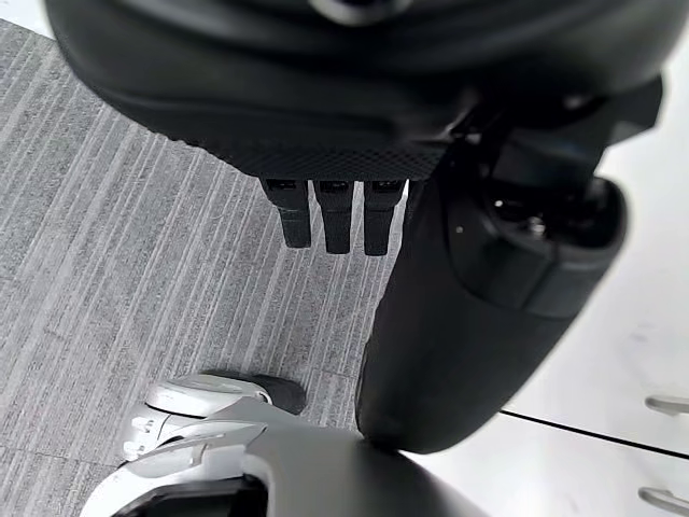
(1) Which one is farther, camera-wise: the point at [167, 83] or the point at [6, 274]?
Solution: Probably the point at [6, 274].
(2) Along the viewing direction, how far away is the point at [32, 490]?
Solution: 45 centimetres, roughly.
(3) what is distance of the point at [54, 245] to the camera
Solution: The camera is 51 centimetres from the point at [54, 245].
